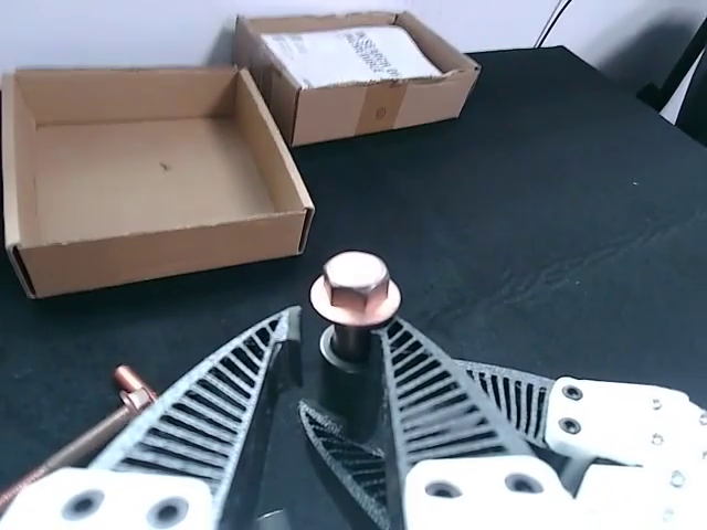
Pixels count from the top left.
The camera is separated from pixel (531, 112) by 0.598 m.
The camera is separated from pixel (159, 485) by 0.070 m.
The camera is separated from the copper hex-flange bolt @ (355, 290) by 0.112 m.
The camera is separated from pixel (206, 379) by 0.101 m.
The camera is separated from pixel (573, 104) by 0.636 m.
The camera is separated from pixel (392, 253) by 0.406 m.
